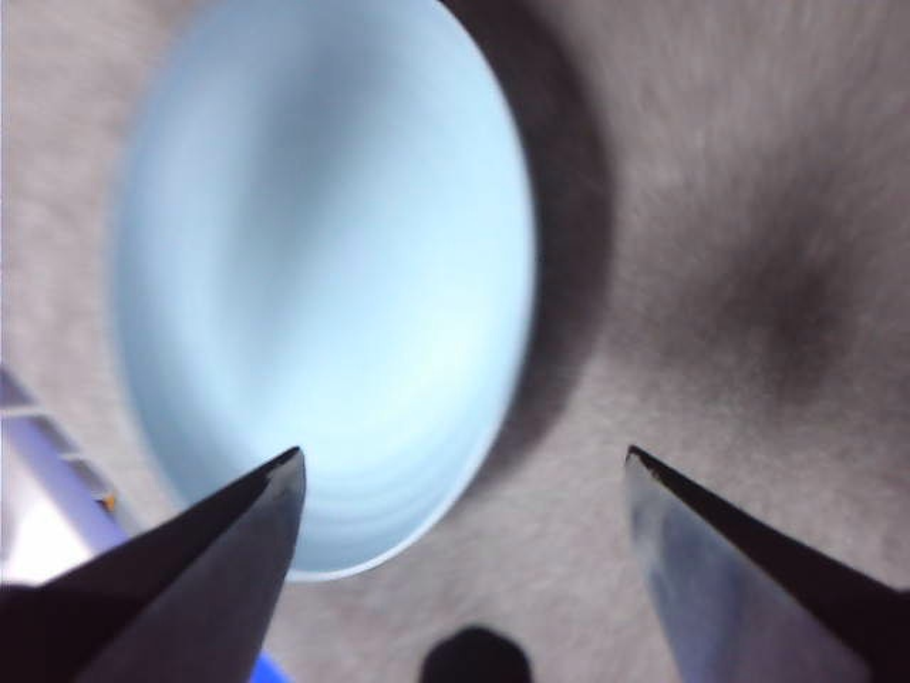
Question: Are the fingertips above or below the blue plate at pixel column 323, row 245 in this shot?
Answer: below

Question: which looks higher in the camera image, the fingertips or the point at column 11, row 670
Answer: the fingertips

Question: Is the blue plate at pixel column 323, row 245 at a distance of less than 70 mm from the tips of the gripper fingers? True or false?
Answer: false

